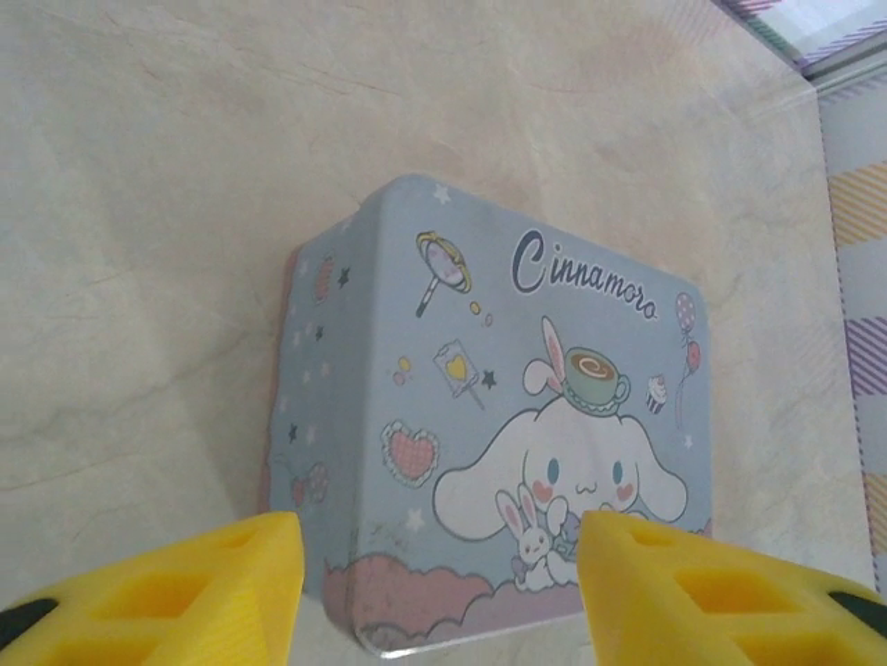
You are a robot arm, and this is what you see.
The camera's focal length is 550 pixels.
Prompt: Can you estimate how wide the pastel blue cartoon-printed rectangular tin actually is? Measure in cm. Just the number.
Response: 12.6

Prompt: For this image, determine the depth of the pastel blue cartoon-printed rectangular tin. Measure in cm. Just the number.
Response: 16.4

